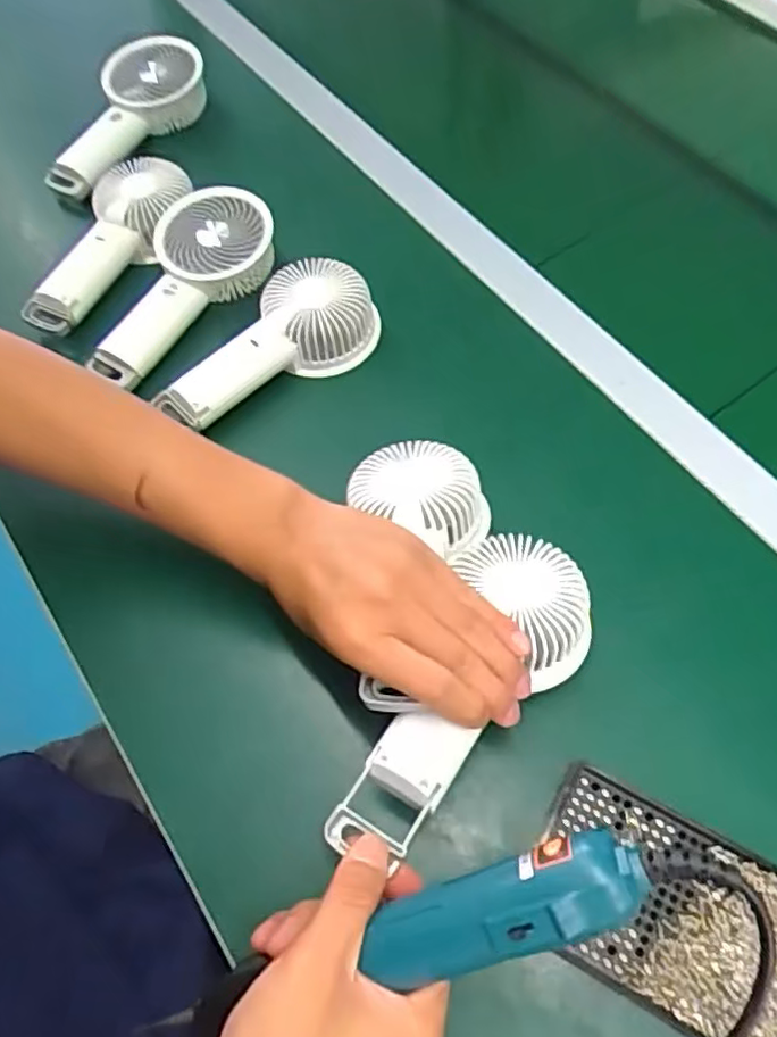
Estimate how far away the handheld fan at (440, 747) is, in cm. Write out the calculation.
Endpoints: (547, 541), (397, 858)
True span ≈ 18.3 cm
Apparent span = √((547 − 397)² + (858 − 541)²) = 351 px
Focal length ≈ 720 px
Distance from the camera = focal length × true span / apparent span = 720 × 18.3 / 351 = 37.5 cm
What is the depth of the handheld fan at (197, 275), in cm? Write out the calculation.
Endpoints: (236, 188), (132, 390)
True span ≈ 17.3 cm
Apparent span = √((236 − 132)² + (390 − 188)²) = 227 px
Distance from the camera = focal length × true span / apparent span = 720 × 17.3 / 227 = 54.9 cm
